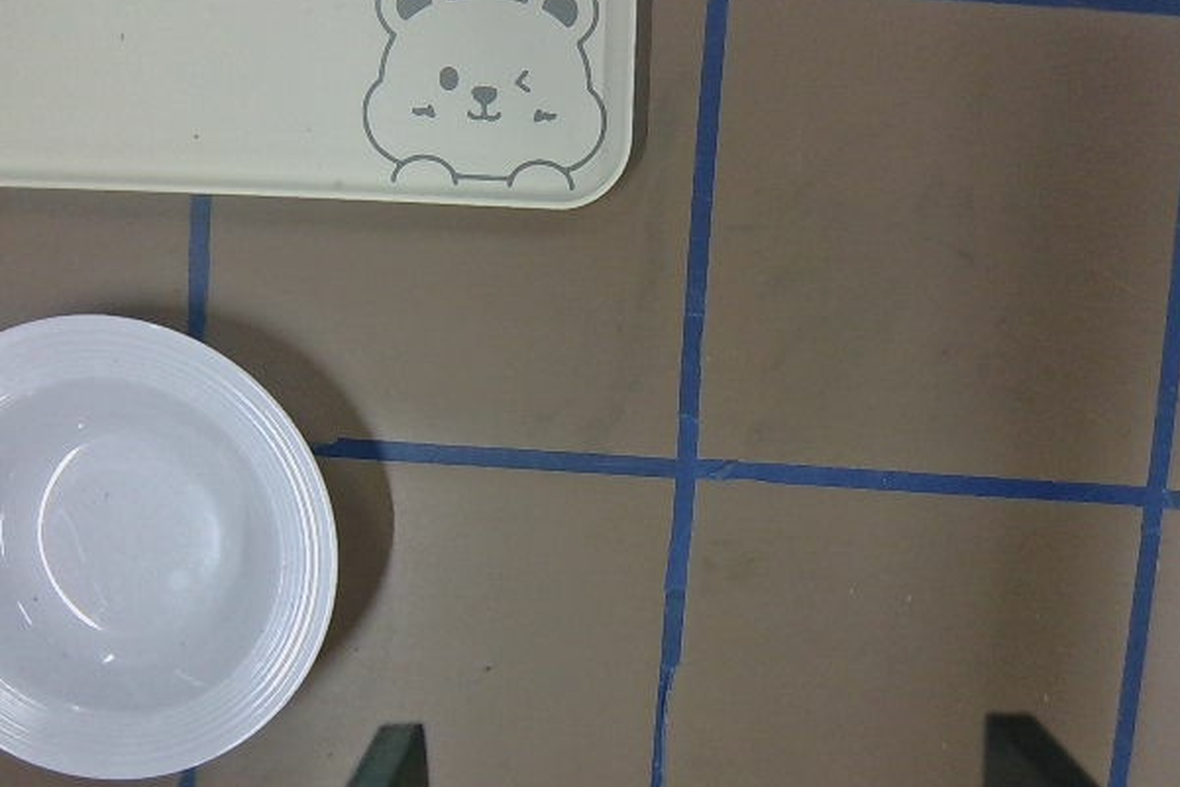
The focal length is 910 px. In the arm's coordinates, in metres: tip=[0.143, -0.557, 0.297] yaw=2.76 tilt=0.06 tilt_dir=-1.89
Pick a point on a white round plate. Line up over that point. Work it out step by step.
White round plate: at (167, 528)
Where the gripper would land: (661, 503)
Error right in the image ≈ -0.245 m
Error up in the image ≈ -0.008 m
Image right, in the arm's axes = (cos(yaw), sin(yaw)) = (cos(2.76), sin(2.76)) = (-0.928, 0.372)
Image up, in the arm's axes = (-sin(yaw), cos(yaw)) = (-0.372, -0.928)
Move = error right * image right + error up * image up = -0.245 * (-0.928, 0.372) + (-0.008) * (-0.372, -0.928) = (0.230, -0.084) m
New position = tip + move = (0.143, -0.557) + (0.230, -0.084) = (0.373, -0.641) m
Distance to move = sqrt(0.230^2 + (-0.084)^2) = 0.245 m
Lined up before moving (within 0.02 m)? 0.245 >= 0.02, so no
